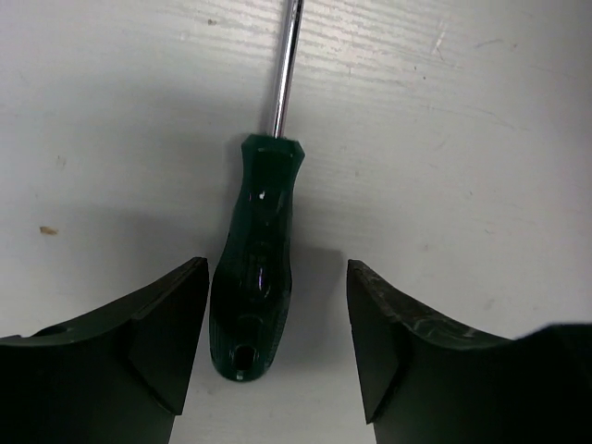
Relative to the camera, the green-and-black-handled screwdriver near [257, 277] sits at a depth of 12.7cm.
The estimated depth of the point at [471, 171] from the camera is 15.2cm.
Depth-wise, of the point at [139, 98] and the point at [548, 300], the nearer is the point at [139, 98].
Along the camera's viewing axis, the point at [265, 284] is 12.8cm out.
